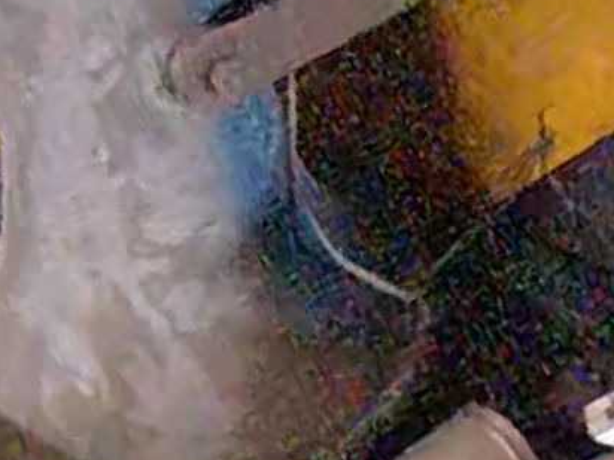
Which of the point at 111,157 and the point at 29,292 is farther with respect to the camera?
the point at 29,292

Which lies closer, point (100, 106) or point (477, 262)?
point (100, 106)

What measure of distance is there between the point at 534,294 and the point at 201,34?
9.10 inches

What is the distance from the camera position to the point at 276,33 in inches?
20.63

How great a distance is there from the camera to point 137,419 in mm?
626

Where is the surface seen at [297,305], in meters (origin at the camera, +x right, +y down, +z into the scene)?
(-0.005, 0.040, 0.617)

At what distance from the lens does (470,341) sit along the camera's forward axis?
62.7cm

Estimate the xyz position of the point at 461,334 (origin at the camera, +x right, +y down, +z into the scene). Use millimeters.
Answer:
(82, 56, 628)

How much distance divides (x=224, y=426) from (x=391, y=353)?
9.7 cm

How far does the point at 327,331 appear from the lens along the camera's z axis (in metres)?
0.62

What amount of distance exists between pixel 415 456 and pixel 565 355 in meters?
0.10

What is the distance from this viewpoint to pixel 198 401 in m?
0.62

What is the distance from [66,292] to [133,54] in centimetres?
16.3

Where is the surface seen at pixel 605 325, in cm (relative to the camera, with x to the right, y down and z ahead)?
(15.5, 5.0, 61.0)

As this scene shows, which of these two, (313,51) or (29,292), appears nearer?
(313,51)

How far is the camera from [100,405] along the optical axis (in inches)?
24.74

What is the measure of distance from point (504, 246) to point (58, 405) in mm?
254

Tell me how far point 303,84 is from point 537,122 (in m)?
0.17

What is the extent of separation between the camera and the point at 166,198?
1.885ft

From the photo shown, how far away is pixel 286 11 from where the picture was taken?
1.725 ft

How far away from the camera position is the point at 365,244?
618 mm
